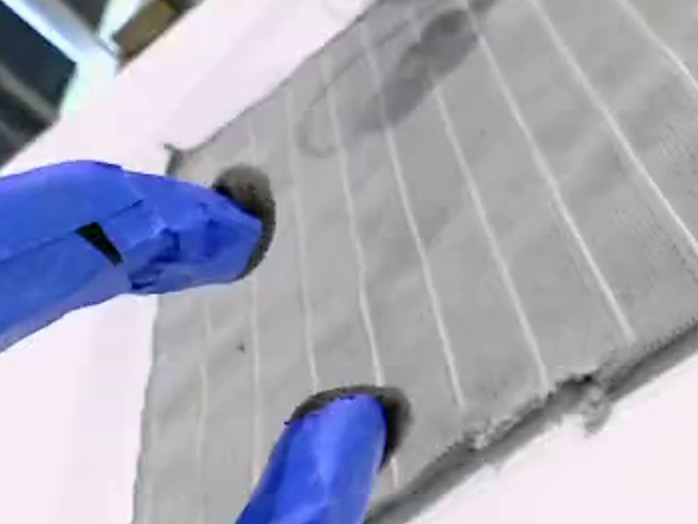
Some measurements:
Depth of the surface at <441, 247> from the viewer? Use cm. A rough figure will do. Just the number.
29

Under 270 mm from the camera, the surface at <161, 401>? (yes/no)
No.

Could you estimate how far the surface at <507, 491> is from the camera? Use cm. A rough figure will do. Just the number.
21

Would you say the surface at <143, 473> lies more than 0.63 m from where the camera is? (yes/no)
No.

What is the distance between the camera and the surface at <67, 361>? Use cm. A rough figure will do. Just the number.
42

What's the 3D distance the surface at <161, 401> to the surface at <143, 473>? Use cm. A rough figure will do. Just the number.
3

